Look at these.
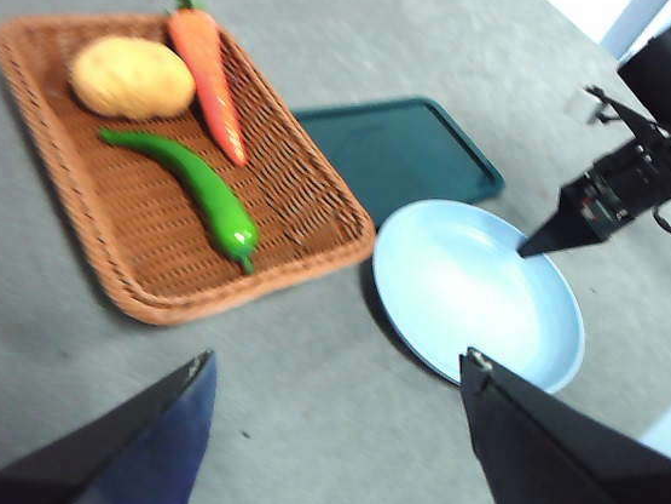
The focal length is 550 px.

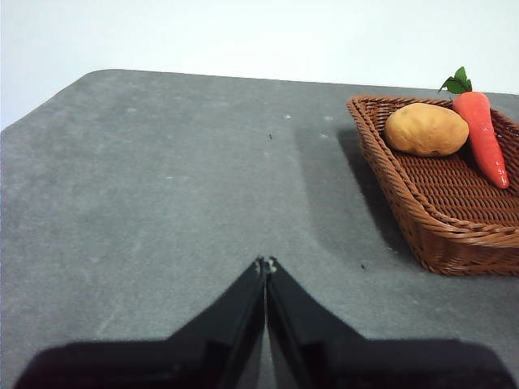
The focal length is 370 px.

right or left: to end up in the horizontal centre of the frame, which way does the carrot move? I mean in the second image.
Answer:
left
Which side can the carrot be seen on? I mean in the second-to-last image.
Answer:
left
